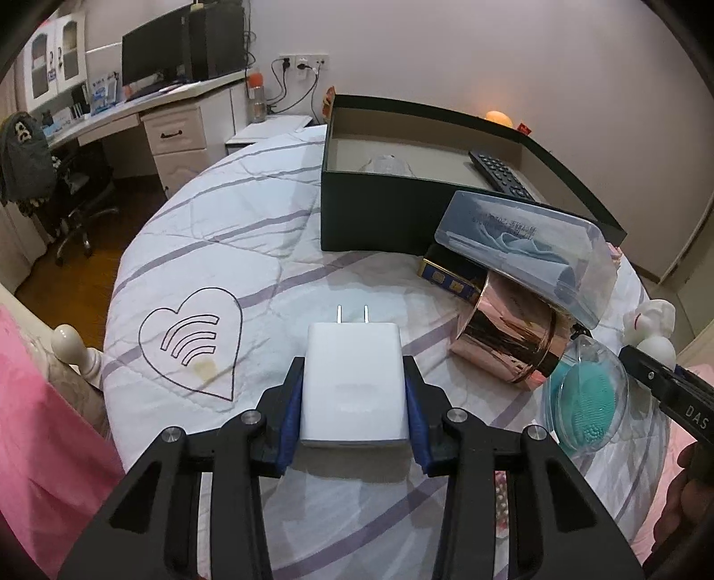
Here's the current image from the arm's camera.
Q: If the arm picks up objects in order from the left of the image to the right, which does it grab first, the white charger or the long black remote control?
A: The white charger
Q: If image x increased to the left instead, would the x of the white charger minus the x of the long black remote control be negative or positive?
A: Positive
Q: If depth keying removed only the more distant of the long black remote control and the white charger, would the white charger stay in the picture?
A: Yes
